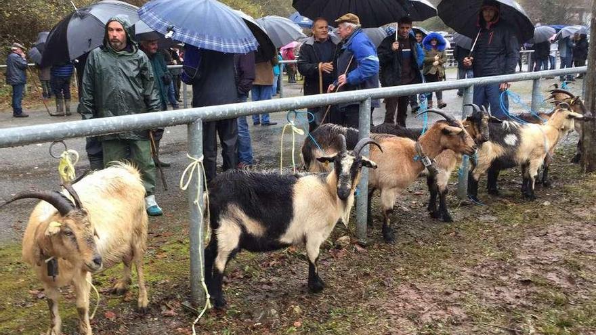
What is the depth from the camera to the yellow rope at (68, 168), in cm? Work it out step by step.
Edges: (70, 149), (65, 183)
Physical size across the view ≈ 20.1 cm
Size in the image = √((70 − 65)² + (183 − 149)²) = 34 px
Focal length ≈ 510 px
Distance = focal length × physical size / size in the image = 510 × 20.1 / 34 = 301.5 cm
